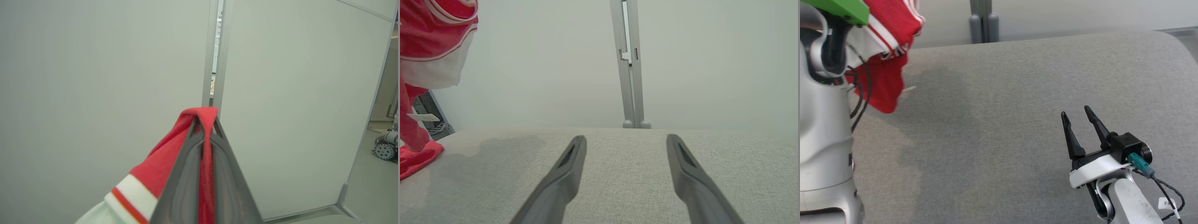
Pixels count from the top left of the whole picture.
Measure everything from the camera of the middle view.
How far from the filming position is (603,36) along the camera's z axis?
68.1 cm

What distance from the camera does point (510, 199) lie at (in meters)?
0.29

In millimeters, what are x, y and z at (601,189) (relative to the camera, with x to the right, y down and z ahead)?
(4, 109, 275)

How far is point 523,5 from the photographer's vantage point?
73.4cm

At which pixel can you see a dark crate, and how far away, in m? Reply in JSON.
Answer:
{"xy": [441, 129], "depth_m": 1.105}

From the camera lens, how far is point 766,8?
499 mm

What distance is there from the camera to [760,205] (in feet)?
0.68

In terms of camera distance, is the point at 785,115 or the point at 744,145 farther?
the point at 785,115

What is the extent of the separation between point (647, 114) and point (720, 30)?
34.7cm

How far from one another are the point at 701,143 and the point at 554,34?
0.61m

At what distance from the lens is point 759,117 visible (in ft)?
1.99

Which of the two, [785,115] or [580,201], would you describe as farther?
[785,115]

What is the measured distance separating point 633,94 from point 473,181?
1.760 feet

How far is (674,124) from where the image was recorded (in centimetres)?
71.6

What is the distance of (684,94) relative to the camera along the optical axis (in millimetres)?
662

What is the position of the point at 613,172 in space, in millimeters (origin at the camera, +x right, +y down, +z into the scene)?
(23, 94, 305)

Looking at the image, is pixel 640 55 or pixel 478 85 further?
pixel 478 85

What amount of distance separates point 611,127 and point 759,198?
61.3cm
